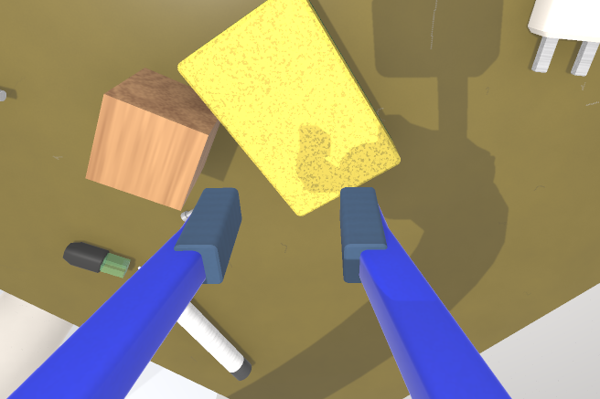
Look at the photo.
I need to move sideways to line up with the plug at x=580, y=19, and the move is 0.13 metres right.
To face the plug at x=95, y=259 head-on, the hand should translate 0.14 metres left and 0.11 metres down.
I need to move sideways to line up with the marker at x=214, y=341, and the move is 0.07 metres left.
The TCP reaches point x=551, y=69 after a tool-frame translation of 0.14 metres right, 0.01 metres up and 0.12 metres forward.
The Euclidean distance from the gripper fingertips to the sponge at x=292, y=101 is 0.09 metres.
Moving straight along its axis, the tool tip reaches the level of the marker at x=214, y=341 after 0.10 metres.
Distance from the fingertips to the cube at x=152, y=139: 0.10 metres.
